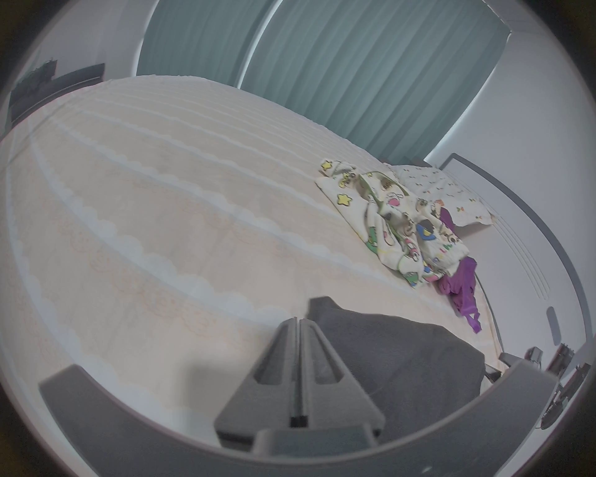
Estimate the distance from the camera to the spot at pixel (196, 297). I need it in millimeters.
=> 87
How far does the camera sit from the spot at pixel (254, 140) (millimeters)?
=> 277
Estimate depth: the spot at pixel (286, 184). I need it in millimeters.
=> 214
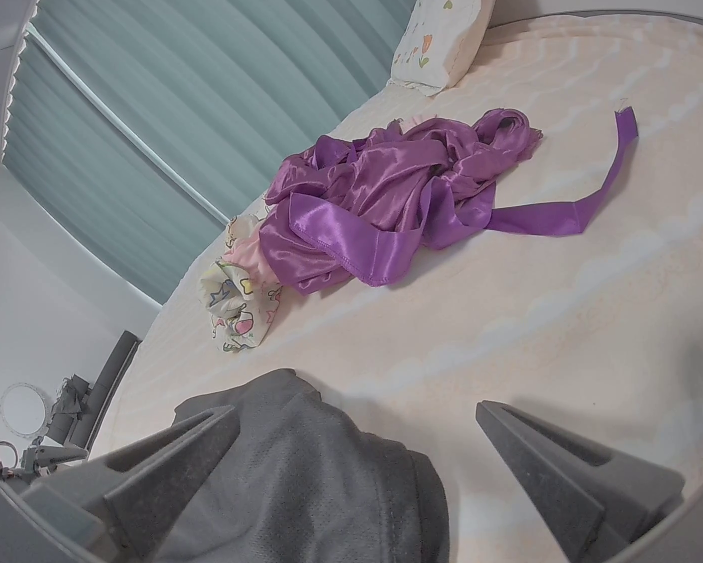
Estimate the distance from the camera to the spot at pixel (522, 497). I need it in millimeters.
=> 70
How far does the camera sit from the spot at pixel (257, 91) (millimeters)?
=> 1196
Estimate depth: the spot at pixel (272, 298). I need it in millimeters.
=> 288
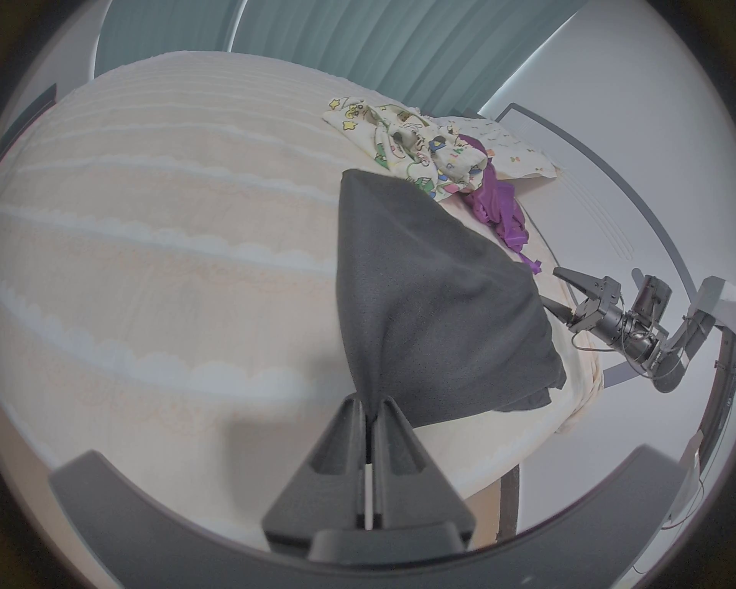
Estimate the distance from the camera to the spot at pixel (489, 382). I need it in millimeters.
=> 140
How far does the camera sit from the spot at pixel (343, 311) (millimeters)?
=> 118
Estimate depth: the spot at pixel (384, 354). I need it in millimeters.
=> 114
